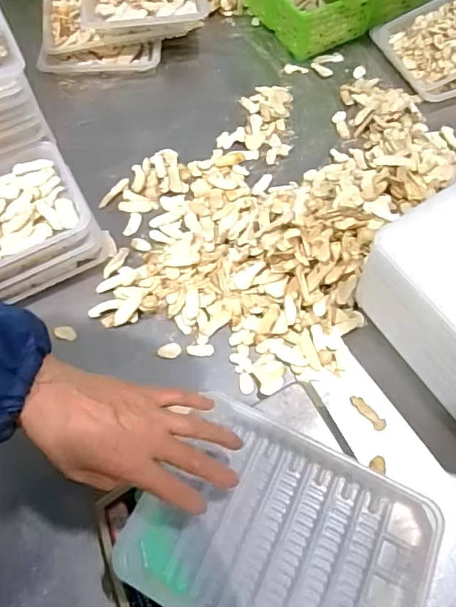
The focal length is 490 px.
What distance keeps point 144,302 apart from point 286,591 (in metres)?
0.344

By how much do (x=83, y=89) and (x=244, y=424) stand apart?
0.652m

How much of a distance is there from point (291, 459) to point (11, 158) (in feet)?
1.645

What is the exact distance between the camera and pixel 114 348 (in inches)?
24.17

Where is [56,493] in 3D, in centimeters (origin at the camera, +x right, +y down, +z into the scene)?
(-18.0, 19.8, 55.3)

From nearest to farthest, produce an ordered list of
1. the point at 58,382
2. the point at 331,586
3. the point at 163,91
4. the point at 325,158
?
the point at 58,382 → the point at 331,586 → the point at 325,158 → the point at 163,91

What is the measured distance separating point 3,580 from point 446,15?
0.972 meters

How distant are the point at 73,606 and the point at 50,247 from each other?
14.44 inches

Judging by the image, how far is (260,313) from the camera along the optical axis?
0.617 metres

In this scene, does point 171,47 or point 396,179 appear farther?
point 171,47

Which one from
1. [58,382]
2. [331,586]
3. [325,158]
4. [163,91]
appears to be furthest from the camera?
[163,91]

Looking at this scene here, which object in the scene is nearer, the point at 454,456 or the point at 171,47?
the point at 454,456

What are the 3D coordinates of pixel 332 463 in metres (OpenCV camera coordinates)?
(0.096, 0.143, 0.453)

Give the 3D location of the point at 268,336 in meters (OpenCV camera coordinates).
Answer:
(0.050, 0.038, 0.607)

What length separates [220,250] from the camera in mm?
656

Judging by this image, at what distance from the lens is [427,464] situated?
1.788 feet

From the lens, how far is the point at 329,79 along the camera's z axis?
2.638ft

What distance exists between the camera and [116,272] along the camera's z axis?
2.162ft

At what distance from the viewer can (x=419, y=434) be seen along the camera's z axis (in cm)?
56.2

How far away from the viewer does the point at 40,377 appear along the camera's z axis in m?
0.360

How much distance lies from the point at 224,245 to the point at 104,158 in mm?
245

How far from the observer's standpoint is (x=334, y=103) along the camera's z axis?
77.7 cm

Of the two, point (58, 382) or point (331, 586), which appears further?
point (331, 586)
